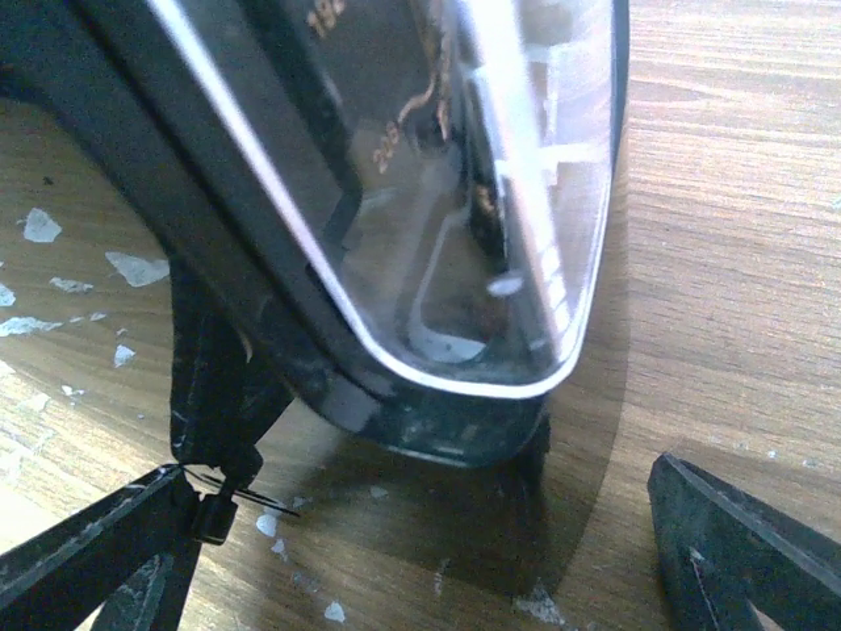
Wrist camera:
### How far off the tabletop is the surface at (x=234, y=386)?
35 mm

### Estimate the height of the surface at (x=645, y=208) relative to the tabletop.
0 mm

